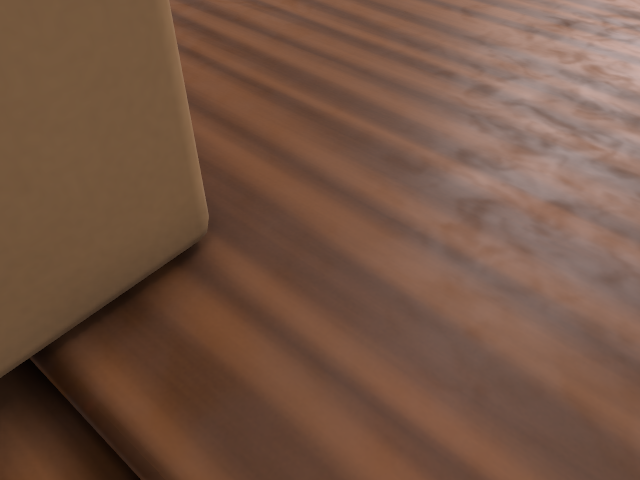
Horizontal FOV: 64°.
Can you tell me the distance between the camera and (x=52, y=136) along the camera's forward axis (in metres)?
0.205

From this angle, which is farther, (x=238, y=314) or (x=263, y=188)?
(x=263, y=188)

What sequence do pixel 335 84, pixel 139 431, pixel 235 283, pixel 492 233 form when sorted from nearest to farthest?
1. pixel 139 431
2. pixel 235 283
3. pixel 492 233
4. pixel 335 84

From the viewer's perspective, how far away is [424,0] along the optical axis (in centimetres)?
61.6

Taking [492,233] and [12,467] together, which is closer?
[12,467]

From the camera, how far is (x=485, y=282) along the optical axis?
0.976 ft

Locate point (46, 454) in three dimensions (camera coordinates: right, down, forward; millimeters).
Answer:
(-129, 101, 244)

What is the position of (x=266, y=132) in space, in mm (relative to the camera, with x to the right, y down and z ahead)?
(-42, -85, 407)

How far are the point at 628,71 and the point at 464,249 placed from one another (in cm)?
31.5

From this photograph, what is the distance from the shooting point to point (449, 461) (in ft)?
0.734

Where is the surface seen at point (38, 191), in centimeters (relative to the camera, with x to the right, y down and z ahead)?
(-11.5, -2.0, 21.1)

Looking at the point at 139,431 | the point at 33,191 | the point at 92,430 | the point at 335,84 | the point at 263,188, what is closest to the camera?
the point at 33,191

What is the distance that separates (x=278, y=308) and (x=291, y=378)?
0.144 feet

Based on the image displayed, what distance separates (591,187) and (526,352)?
6.31 inches

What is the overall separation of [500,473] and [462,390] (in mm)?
40

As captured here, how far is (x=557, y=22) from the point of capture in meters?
0.573

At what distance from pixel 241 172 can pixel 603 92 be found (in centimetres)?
33.2

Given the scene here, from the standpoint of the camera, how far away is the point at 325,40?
0.532 meters

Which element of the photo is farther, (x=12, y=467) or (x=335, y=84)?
(x=335, y=84)

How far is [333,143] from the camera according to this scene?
0.397 m

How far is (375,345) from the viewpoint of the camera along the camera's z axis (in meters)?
0.266

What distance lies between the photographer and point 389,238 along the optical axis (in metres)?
0.323

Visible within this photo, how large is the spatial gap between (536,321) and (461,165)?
5.57 inches
